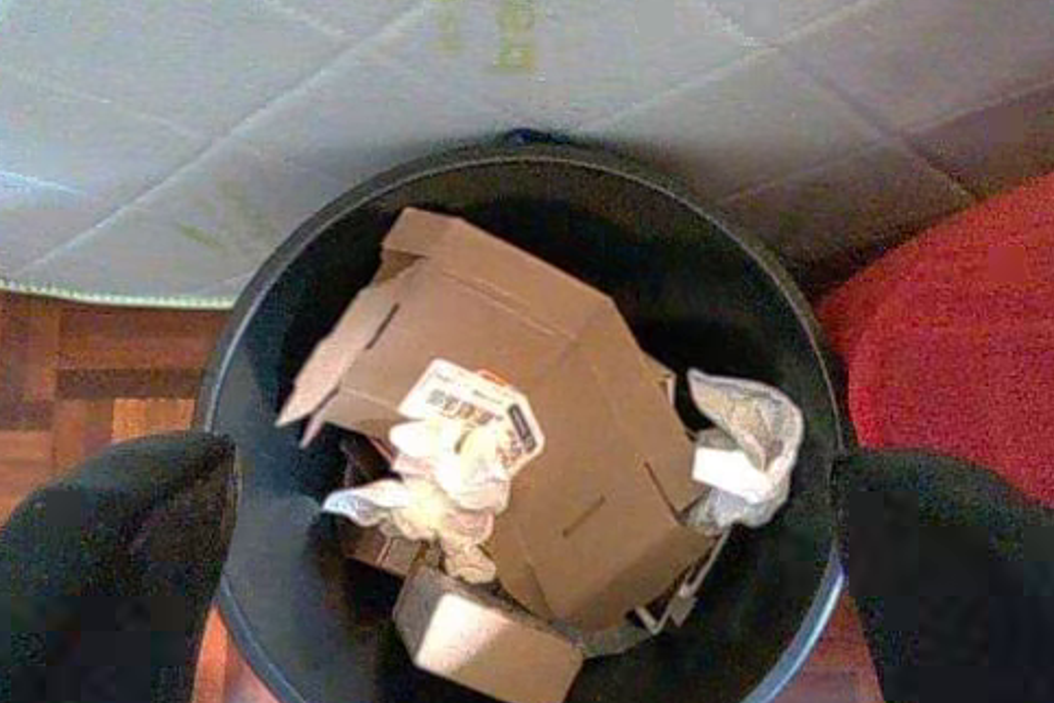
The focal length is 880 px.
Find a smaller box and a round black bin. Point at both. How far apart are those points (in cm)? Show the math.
Smaller box: pixel (481, 640), depth ≈ 45.9 cm
Round black bin: pixel (271, 616), depth ≈ 41.3 cm
Gap in the image plane ≈ 10.0 cm
Depth gap = 45.9 - 41.3 = 4.6 cm
Straight-line distance = √(gap in the image plane² + depth gap²) = √(10.0² + 4.6²) = 11.0 cm
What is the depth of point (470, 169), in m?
0.400
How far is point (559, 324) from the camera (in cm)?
47.9
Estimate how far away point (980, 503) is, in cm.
8.0
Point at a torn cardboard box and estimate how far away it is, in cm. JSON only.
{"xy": [535, 422], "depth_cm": 50.7}
